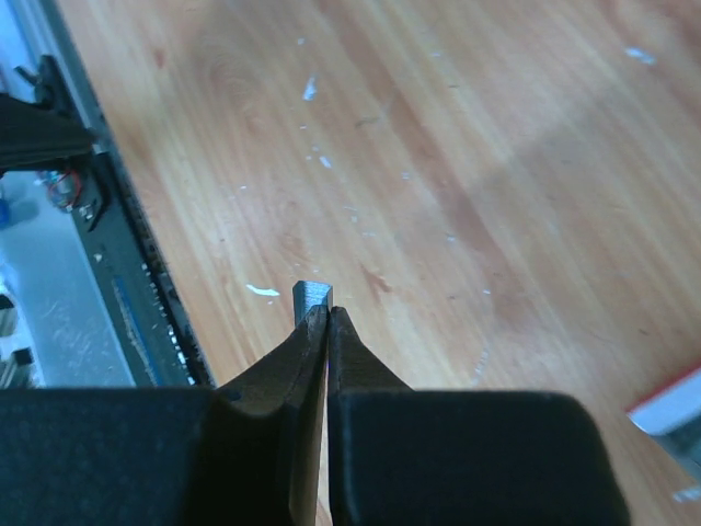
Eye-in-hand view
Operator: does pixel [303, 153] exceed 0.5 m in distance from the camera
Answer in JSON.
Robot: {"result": false}
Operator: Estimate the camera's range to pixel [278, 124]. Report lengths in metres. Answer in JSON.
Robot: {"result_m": 0.265}
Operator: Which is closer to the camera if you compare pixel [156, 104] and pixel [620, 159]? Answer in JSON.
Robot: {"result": "pixel [620, 159]"}
